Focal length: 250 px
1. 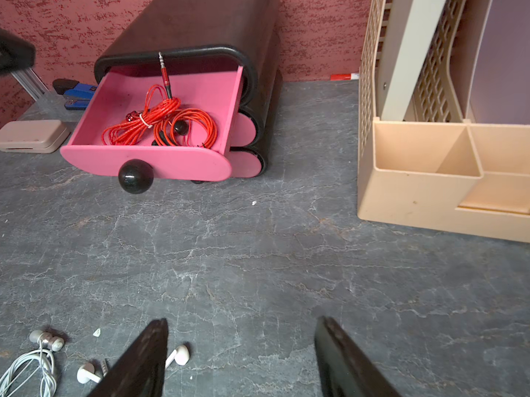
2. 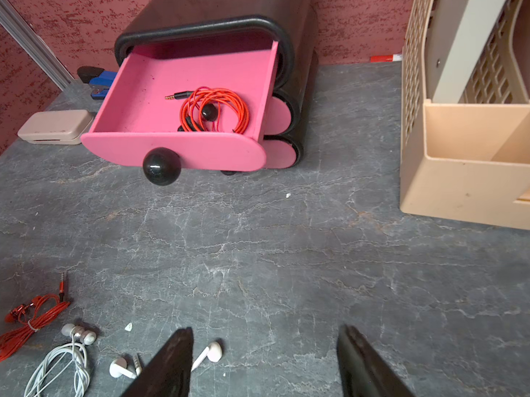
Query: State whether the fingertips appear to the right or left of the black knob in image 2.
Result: right
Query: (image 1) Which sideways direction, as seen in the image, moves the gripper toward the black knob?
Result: left
